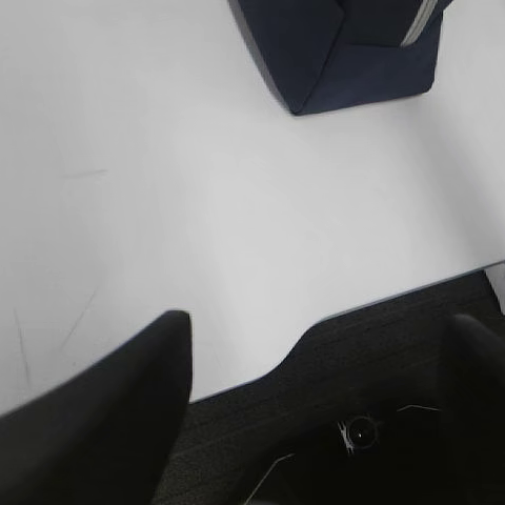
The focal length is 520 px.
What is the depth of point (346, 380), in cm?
113.6
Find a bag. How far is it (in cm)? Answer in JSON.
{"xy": [344, 54], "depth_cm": 37.0}
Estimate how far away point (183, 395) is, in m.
0.11
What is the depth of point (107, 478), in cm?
7.4
